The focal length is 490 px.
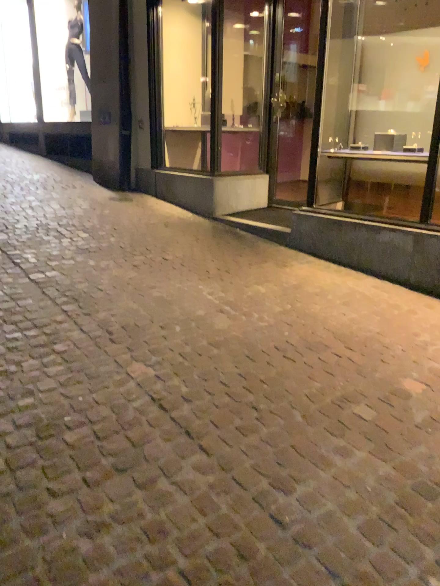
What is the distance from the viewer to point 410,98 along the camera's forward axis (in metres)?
4.37

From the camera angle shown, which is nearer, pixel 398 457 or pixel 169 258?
pixel 398 457

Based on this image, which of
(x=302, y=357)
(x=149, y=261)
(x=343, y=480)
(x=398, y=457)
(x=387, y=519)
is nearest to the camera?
(x=387, y=519)

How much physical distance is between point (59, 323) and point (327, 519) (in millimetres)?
1834

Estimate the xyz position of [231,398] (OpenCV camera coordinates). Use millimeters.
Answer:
(57, 519, 2260)

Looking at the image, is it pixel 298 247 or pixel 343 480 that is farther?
pixel 298 247

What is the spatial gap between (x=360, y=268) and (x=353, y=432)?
227 cm

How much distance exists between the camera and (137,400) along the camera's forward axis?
2.19 meters

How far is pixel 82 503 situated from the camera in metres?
1.62

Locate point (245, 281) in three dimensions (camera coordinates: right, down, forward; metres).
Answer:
(0.20, -0.04, 3.70)

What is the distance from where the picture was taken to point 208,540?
1529mm

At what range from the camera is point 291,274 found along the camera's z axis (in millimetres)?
3930

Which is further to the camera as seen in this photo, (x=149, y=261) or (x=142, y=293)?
(x=149, y=261)

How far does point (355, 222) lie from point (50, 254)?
2.54m

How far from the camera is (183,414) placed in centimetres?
213

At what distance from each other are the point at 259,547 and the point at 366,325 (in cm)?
187

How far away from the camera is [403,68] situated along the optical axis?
4371 mm

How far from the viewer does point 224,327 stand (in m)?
2.92

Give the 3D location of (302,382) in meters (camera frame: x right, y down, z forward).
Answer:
(0.41, 0.48, 2.43)

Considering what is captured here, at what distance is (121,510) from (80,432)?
443 millimetres

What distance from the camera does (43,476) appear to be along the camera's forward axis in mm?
1714

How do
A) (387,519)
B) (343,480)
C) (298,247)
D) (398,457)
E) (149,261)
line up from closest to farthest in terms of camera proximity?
1. (387,519)
2. (343,480)
3. (398,457)
4. (149,261)
5. (298,247)

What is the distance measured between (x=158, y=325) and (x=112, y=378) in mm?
601
